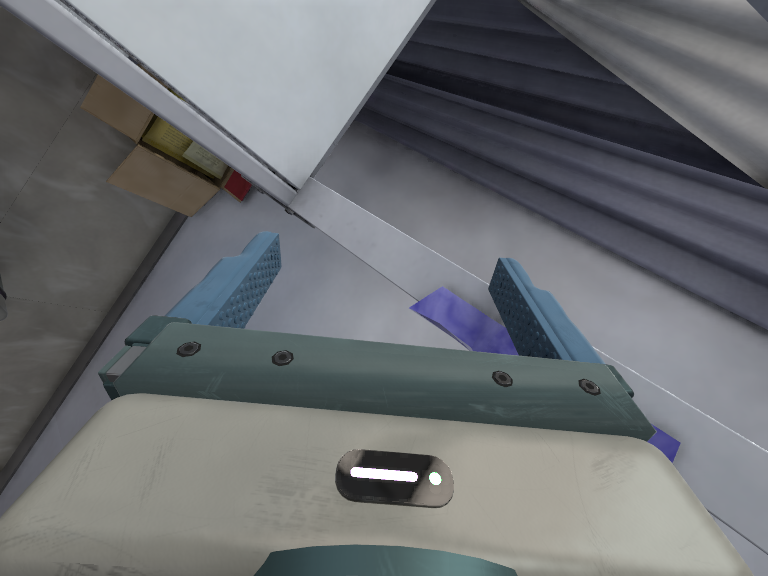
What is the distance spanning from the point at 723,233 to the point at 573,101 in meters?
0.292

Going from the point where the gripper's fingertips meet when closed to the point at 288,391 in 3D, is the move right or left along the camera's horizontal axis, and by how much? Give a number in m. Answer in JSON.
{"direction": "left", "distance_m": 0.021}

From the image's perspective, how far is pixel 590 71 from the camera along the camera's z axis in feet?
1.459

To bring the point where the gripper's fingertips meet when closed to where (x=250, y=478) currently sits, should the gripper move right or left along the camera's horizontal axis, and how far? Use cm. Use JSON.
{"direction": "left", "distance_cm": 2.3}

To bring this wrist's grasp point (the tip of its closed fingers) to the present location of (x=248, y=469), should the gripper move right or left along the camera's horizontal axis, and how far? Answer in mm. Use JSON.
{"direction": "left", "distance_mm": 24}

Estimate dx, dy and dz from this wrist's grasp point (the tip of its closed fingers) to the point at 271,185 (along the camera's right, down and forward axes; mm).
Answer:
(-96, -72, 97)

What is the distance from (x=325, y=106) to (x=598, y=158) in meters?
0.480

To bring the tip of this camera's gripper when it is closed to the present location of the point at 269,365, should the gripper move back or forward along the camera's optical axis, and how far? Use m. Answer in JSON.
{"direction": "back", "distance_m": 0.095}

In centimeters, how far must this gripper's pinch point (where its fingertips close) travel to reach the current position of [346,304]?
63.0

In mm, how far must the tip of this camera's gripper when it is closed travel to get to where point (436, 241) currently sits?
580

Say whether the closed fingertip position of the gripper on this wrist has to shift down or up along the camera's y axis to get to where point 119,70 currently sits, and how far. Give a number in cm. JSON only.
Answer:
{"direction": "up", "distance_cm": 10.1}

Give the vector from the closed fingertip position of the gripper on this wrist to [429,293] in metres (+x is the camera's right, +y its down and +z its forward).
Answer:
(0.028, 0.017, 0.042)

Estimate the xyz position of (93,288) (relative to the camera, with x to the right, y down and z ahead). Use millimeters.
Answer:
(-1074, 2, 1157)

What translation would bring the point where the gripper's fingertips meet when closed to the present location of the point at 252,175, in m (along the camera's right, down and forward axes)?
(-0.105, -0.074, 0.081)

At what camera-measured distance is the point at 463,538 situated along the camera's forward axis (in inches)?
1.76

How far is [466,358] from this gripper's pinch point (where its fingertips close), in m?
0.094

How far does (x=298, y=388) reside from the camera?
0.210 ft

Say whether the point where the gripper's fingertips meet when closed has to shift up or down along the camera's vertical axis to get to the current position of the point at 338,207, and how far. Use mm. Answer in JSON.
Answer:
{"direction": "up", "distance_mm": 53}

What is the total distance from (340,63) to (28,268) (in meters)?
1.340

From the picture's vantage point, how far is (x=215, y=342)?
0.072 metres
